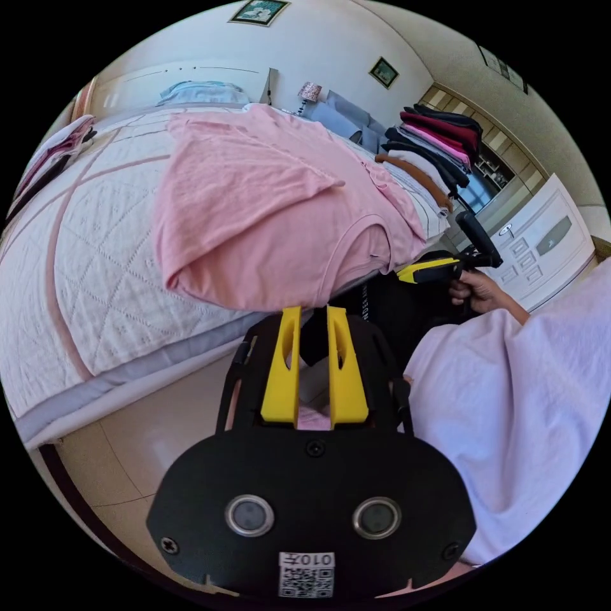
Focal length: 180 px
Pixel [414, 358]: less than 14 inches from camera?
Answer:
yep
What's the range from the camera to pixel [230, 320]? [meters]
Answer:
about 0.142 meters
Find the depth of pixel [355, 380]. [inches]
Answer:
about 2.9 inches
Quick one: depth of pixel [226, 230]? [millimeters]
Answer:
about 107 millimeters
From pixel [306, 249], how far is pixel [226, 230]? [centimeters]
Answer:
about 7.8 centimeters
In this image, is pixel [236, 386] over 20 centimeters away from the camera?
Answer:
nope
